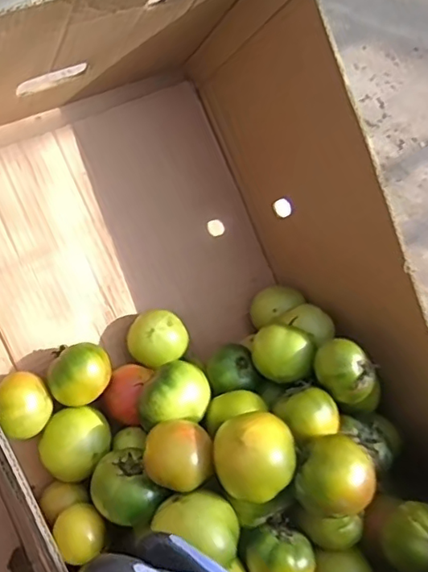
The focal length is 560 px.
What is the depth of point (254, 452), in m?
0.41
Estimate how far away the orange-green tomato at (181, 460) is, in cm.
45.1
